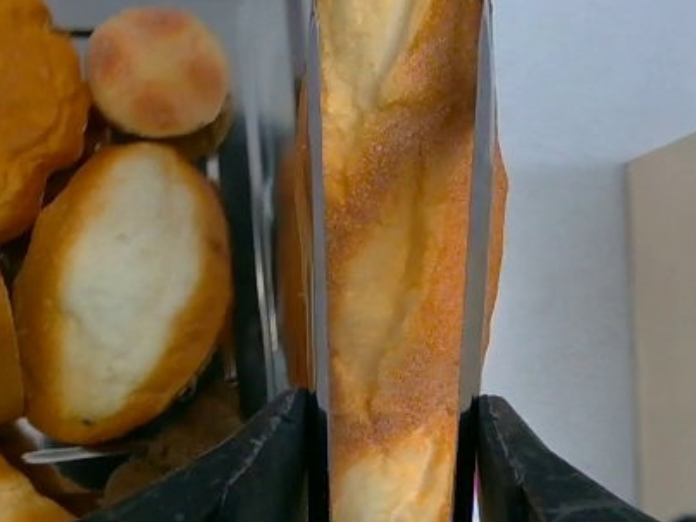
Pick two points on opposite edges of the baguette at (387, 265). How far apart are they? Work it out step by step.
Actual size: about 3.8 cm
Edges: (328, 262), (464, 270)
Size in the image = sqrt((464 - 328)^2 + (270 - 262)^2) = 136 px
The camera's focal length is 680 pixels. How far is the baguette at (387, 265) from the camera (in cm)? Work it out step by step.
Distance from the camera = focal length * actual size / size in the image = 680 * 3.8 / 136 = 19.0 cm
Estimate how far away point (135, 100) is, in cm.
32.5
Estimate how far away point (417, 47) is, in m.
0.175
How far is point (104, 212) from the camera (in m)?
0.298
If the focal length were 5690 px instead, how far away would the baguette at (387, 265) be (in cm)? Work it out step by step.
Distance from the camera = focal length * actual size / size in the image = 5690 * 3.8 / 136 = 159.0 cm
